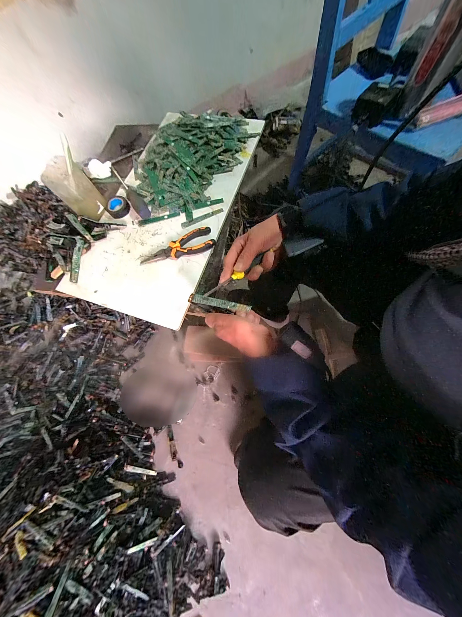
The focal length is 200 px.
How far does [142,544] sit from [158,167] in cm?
100.0

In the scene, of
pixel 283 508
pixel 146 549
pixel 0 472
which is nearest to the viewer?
pixel 283 508

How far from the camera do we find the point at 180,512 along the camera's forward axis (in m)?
0.62

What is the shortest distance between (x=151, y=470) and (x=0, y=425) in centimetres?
58.2

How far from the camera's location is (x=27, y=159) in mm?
917

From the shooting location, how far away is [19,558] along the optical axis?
0.47m

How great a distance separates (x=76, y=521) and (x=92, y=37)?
1.57 m

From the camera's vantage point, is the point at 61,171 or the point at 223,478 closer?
the point at 61,171

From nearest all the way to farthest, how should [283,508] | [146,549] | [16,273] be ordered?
[283,508], [146,549], [16,273]

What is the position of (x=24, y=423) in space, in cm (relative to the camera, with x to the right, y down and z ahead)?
(-73.3, 40.9, 70.3)

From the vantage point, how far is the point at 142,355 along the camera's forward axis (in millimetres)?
799

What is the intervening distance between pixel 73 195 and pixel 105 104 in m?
0.88

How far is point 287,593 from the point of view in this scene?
1.826 ft

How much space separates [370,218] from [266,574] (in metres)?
0.95

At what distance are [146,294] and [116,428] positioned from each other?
0.58 m

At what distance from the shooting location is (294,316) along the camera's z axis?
809mm

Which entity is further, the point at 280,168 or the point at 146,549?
the point at 280,168

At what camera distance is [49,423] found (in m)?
0.68

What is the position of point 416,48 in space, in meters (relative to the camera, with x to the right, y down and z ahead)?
(0.436, -0.607, 0.464)

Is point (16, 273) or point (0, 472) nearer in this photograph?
point (0, 472)

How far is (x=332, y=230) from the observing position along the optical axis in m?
0.35

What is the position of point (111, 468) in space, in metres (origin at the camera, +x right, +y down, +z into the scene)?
(-0.388, 0.517, 0.643)

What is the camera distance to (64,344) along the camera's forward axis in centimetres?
79.8
